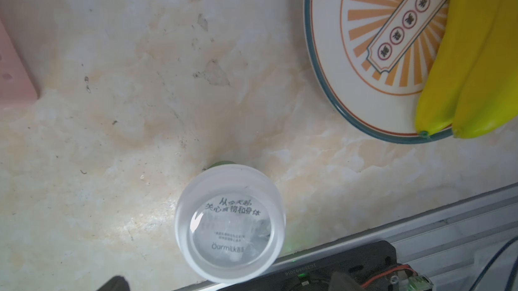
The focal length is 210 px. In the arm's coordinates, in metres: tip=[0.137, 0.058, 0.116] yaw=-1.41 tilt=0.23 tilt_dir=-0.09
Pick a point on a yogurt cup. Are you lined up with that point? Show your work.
Yogurt cup: pixel (228, 229)
Where the gripper would land: (229, 235)
Error right in the picture ≈ -0.001 m
Error up in the picture ≈ 0.003 m
Picture right, in the arm's axes = (cos(yaw), sin(yaw)) = (cos(-1.41), sin(-1.41)) = (0.160, -0.987)
Picture up, in the arm's axes = (-sin(yaw), cos(yaw)) = (0.987, 0.160)
Move = error right × picture right + error up × picture up = -0.001 × (0.160, -0.987) + 0.003 × (0.987, 0.160) = (0.003, 0.001) m
Goal = tip + move = (0.137, 0.058) + (0.003, 0.001) = (0.140, 0.059) m
Distance to move = √(0.003² + 0.001²) = 0.003 m
Lined up (within 0.02 m)? 0.003 < 0.02, so yes
